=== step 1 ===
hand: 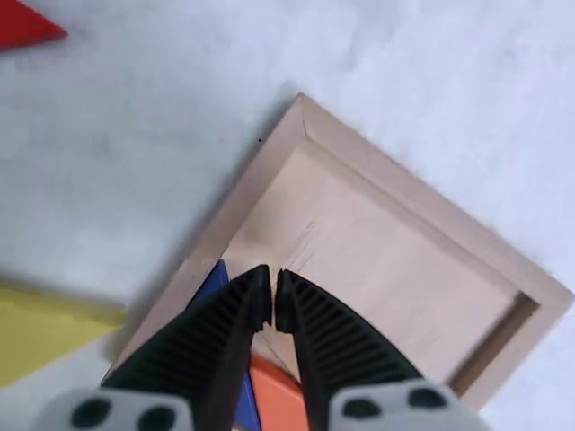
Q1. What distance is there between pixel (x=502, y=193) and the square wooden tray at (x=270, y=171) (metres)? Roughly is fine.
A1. 0.08

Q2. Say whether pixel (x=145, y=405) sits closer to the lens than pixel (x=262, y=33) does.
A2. yes

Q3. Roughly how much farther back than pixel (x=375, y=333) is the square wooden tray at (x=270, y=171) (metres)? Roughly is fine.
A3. 0.04

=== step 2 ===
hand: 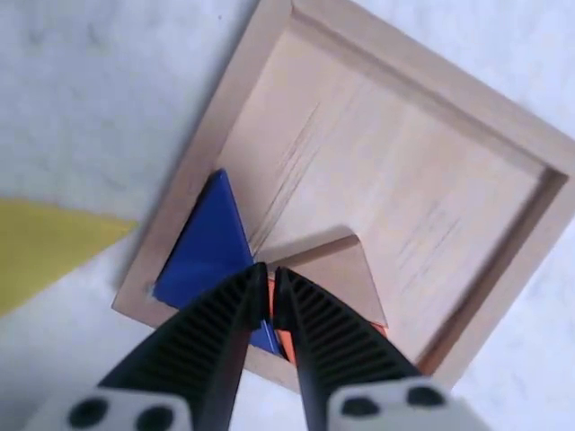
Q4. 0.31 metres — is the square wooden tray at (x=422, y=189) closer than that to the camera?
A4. yes

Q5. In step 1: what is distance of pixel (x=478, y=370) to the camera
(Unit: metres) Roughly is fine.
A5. 0.16

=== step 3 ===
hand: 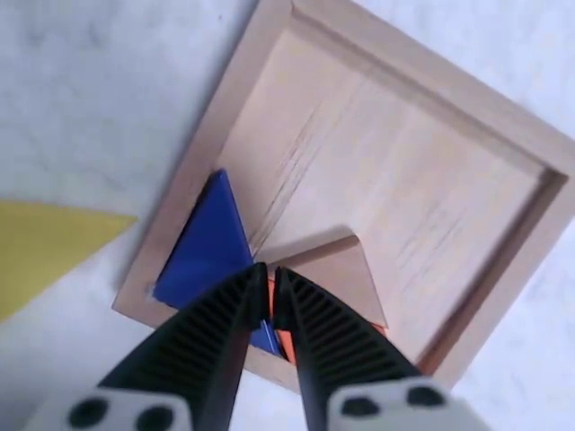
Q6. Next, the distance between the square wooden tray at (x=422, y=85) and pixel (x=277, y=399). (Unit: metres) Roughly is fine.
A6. 0.13

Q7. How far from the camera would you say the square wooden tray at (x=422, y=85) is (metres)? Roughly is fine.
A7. 0.13

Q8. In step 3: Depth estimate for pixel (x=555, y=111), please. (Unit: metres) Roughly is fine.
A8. 0.14

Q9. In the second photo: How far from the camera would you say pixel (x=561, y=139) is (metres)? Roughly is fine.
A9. 0.14

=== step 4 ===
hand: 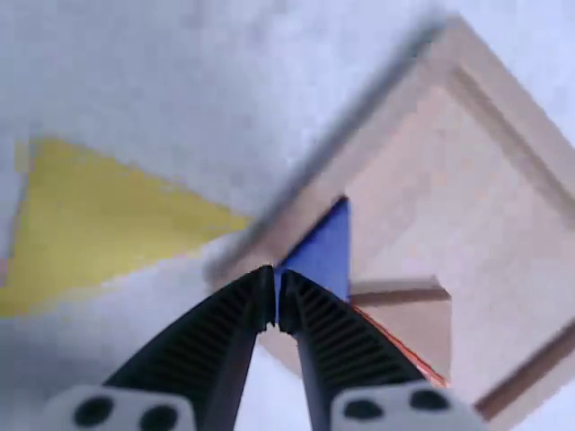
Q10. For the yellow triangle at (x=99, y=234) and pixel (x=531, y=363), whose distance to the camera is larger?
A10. pixel (x=531, y=363)

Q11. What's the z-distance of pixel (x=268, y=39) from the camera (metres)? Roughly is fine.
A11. 0.13

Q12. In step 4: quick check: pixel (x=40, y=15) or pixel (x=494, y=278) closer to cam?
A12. pixel (x=40, y=15)

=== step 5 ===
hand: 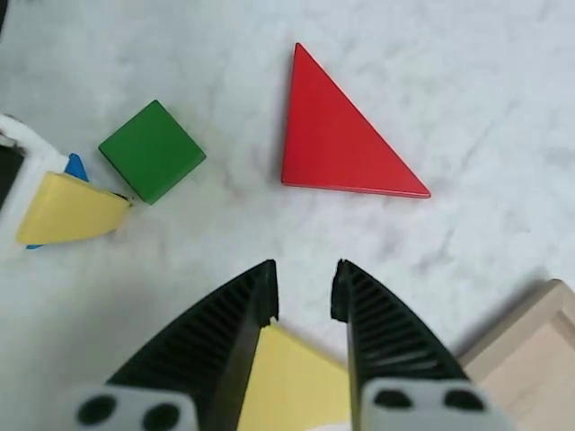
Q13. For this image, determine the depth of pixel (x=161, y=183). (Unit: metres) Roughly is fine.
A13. 0.19

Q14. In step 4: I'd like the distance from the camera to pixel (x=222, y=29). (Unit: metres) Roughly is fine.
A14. 0.13

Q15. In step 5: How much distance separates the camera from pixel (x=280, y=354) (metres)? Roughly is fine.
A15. 0.18

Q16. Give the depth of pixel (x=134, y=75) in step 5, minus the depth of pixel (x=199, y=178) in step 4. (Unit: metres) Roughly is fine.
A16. 0.06

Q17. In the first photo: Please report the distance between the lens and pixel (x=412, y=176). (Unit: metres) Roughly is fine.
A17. 0.14

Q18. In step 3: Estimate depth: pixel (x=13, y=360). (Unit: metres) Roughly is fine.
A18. 0.15

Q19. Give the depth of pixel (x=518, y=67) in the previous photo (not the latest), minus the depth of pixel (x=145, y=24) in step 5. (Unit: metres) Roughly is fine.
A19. -0.07

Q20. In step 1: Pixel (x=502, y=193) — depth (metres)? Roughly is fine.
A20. 0.14

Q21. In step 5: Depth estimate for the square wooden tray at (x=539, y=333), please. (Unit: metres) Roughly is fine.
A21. 0.19

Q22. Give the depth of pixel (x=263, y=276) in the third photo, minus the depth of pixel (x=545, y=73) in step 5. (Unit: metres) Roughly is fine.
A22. -0.08

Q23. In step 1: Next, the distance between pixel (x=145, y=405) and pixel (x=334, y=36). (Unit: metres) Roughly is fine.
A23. 0.12

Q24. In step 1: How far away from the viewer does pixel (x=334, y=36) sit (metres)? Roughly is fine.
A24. 0.13

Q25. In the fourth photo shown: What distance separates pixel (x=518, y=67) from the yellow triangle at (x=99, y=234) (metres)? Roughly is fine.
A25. 0.15

